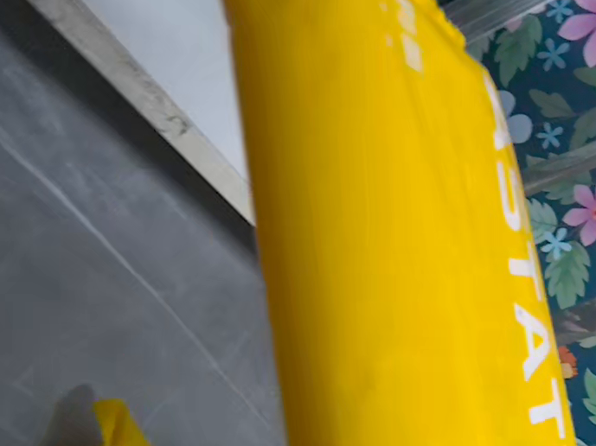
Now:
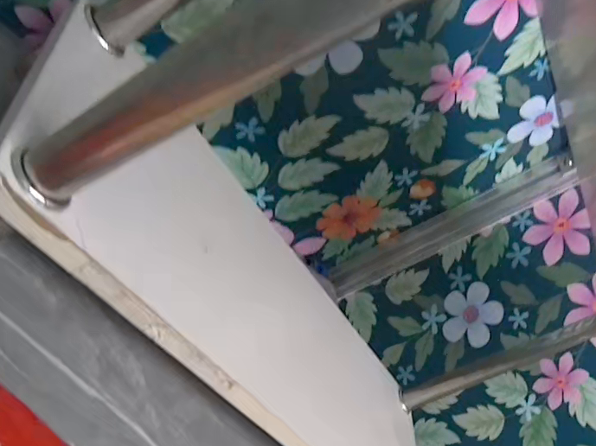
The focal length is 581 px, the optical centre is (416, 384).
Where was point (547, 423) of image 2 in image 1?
[578, 262]
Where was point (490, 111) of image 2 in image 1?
out of view
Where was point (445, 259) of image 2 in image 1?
hidden
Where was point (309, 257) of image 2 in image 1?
hidden
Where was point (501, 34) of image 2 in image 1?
out of view
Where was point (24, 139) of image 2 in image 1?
out of view
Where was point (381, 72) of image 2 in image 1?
out of view
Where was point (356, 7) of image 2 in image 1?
out of view
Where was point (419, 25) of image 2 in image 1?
out of view
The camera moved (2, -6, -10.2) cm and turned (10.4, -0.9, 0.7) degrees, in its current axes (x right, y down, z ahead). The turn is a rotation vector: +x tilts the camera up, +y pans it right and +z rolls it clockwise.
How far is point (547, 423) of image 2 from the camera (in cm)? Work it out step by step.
Match in image 1: (578, 262)
Lens distortion: small, but non-square pixels can throw off triangulation
Depth by eye ≈ 76.6 cm
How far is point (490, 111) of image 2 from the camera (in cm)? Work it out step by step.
Match in image 1: out of view, so can't triangulate
Depth by eye ≈ 67.2 cm
